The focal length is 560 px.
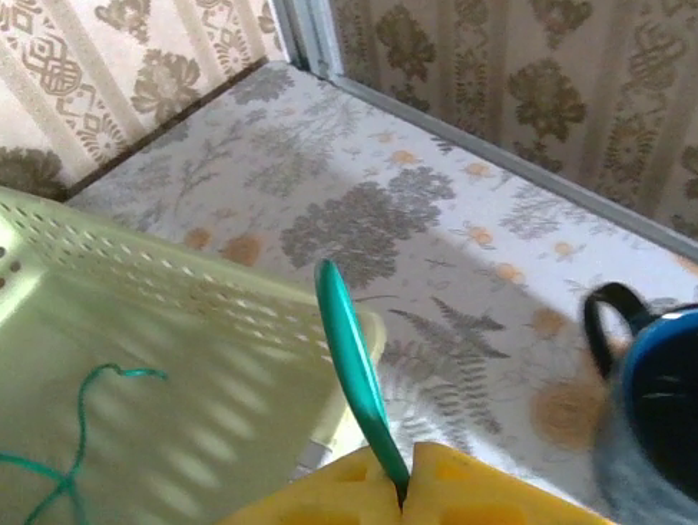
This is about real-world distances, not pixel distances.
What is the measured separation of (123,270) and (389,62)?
30.6 cm

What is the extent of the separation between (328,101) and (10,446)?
33.9cm

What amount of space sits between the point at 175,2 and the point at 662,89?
377 mm

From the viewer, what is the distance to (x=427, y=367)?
1.062 feet

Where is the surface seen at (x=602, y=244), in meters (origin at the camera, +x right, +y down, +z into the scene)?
(0.166, -0.012, 0.353)

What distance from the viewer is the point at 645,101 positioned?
0.351 m

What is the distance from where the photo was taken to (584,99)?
386 millimetres

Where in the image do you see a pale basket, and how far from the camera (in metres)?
(76, 283), 0.404 metres

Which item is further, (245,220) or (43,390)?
(245,220)

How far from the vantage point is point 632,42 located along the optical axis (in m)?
0.331

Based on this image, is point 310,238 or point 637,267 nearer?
point 637,267

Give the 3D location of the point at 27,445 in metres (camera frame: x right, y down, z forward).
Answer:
(-0.185, 0.106, 0.335)

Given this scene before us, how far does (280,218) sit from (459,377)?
0.585 ft

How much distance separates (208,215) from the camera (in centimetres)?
42.8

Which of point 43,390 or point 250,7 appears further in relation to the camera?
point 250,7

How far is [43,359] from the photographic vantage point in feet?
1.215

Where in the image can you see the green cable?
(357,369)

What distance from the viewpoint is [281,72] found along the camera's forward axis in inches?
20.68

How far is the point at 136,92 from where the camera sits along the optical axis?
18.98 inches
